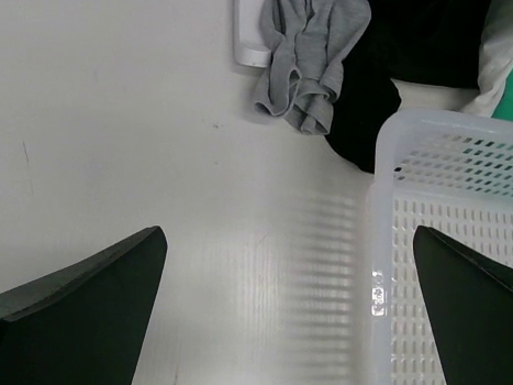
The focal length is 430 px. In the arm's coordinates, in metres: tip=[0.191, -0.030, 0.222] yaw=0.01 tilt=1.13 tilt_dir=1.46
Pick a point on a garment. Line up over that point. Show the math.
Garment: pixel (420, 39)
Spot straight below the gripper: (225, 265)
Error right in the image: about 0.168 m
Error up in the image: about 0.205 m
Image right, in the arm's axes = (cos(yaw), sin(yaw)) = (cos(0.01), sin(0.01)) = (1.000, 0.010)
Image up, in the arm's axes = (-sin(yaw), cos(yaw)) = (-0.010, 1.000)
Move = error right * image right + error up * image up = 0.168 * (1.000, 0.010) + 0.205 * (-0.010, 1.000) = (0.166, 0.207) m
Target = tip + move = (0.191, -0.030) + (0.166, 0.207) = (0.357, 0.177) m
Length of the move = sqrt(0.166^2 + 0.207^2) = 0.265 m
Lined up to begin with (within 0.02 m)? 0.265 >= 0.02, so no
